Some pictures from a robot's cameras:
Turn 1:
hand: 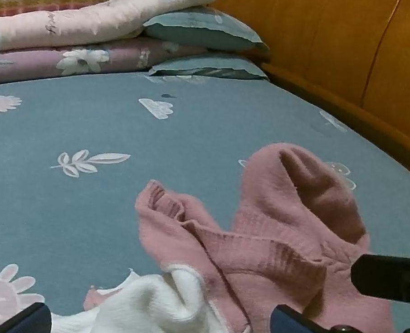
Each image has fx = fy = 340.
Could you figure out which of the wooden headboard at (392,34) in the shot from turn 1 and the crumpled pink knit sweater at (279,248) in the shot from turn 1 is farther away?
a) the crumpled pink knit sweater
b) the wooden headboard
b
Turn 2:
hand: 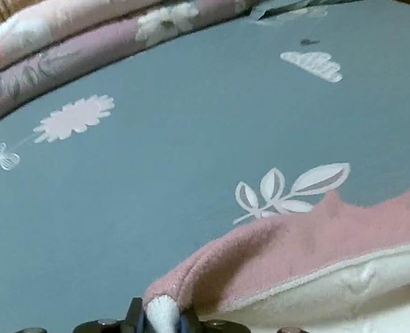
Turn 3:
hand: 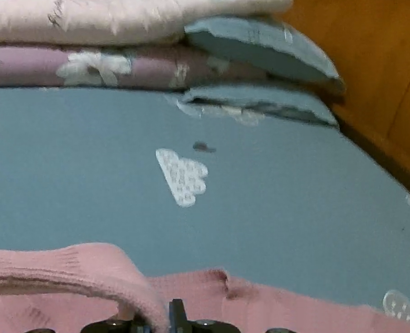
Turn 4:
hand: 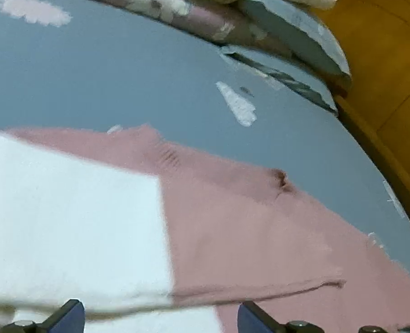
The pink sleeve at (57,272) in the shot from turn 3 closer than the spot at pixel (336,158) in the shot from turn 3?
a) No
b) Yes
b
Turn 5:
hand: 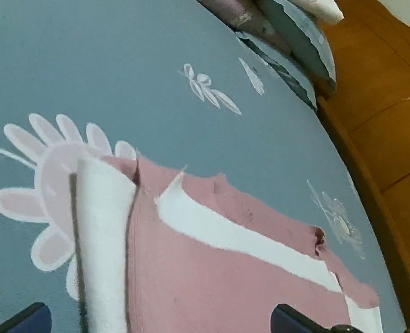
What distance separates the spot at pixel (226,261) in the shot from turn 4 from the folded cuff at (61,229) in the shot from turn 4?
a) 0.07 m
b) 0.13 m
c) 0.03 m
b
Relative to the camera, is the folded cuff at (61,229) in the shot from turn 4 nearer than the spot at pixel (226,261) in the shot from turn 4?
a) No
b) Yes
b
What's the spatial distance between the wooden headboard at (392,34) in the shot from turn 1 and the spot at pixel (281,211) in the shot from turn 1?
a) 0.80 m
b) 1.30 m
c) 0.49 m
a
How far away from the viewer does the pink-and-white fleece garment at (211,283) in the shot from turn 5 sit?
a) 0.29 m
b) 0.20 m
b
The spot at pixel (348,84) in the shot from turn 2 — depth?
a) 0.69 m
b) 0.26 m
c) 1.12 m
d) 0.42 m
d
